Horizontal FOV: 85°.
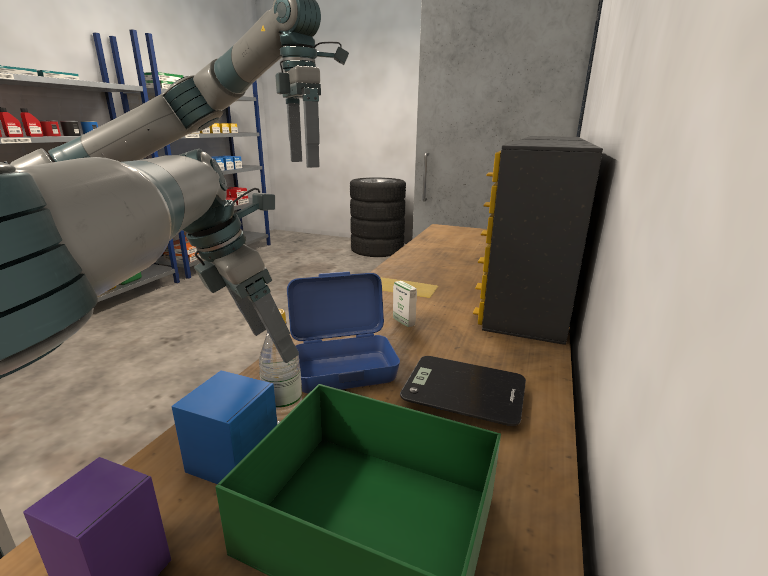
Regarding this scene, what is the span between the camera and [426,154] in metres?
2.586

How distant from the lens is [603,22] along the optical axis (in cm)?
182.1

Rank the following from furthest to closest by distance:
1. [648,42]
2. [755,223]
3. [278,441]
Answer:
[648,42] → [278,441] → [755,223]

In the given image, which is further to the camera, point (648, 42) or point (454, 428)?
point (648, 42)

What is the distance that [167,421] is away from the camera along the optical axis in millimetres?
2063

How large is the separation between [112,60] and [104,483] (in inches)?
161.43

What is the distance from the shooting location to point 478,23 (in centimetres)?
231.4

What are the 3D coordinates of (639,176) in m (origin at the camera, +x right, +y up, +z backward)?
(0.375, 0.164, -0.618)

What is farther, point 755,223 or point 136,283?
point 136,283

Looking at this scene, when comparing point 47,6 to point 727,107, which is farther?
point 47,6

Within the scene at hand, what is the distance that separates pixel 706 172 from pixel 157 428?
7.470 feet

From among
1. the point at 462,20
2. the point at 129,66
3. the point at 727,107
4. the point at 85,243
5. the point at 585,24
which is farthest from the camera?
the point at 129,66

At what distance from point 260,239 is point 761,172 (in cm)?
492.2

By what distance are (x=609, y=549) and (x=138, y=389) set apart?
8.015ft

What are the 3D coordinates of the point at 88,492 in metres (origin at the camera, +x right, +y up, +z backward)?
(-0.306, -0.212, -0.436)

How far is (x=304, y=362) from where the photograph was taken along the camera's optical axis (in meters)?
0.917

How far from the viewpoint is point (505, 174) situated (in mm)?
932

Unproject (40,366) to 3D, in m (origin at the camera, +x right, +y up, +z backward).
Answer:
(-2.046, -0.468, -2.509)

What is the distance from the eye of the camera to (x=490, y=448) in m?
0.567

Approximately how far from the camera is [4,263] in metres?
0.188

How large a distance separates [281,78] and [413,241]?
1.160m

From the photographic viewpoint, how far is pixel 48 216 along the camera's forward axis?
0.218m

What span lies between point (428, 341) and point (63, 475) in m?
1.728
